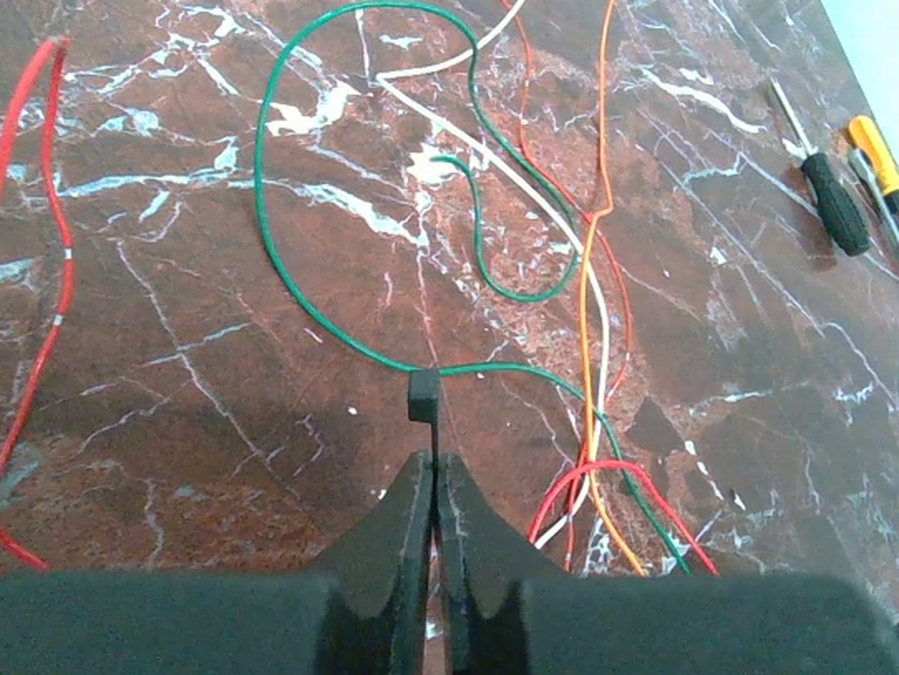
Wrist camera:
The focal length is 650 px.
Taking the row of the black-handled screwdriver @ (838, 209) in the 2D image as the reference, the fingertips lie below it.
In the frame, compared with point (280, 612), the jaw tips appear higher.
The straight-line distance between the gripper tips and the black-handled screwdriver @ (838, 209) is 15 in.
